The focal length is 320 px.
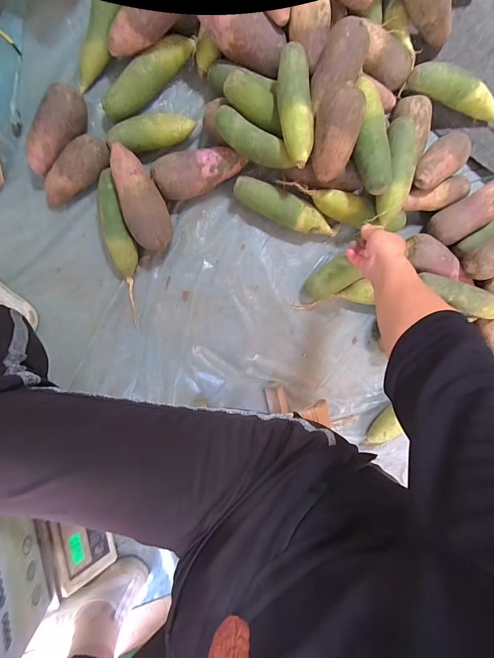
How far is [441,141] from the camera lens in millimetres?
601

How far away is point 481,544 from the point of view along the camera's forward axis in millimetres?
139

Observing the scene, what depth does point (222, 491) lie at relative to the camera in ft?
1.060

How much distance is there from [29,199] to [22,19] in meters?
0.320

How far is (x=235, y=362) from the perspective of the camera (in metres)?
0.661

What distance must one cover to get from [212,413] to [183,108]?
58.5 cm

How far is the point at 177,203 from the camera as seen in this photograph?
628mm

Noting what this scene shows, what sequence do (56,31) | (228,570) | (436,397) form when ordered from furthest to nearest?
(56,31)
(228,570)
(436,397)

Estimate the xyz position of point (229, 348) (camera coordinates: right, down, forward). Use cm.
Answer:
(-3.6, 4.1, 66.0)

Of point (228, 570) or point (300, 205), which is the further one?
point (300, 205)

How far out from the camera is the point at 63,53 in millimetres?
594

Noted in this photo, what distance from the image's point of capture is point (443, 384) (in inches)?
9.06

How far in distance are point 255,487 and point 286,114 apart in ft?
1.804

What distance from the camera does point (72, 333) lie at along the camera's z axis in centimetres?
63.2

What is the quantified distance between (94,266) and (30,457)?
1.437 ft

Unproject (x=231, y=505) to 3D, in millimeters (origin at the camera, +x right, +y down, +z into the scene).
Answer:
(-16, 179, 323)

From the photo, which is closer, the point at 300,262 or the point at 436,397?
the point at 436,397

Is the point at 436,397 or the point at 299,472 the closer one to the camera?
the point at 436,397

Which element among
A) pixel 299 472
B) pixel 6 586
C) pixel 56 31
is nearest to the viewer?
pixel 299 472

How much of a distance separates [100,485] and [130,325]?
38.7 centimetres

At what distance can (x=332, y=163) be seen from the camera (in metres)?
0.530

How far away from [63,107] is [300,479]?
68.0cm

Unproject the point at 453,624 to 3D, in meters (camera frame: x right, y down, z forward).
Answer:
(0.084, 0.120, 0.129)
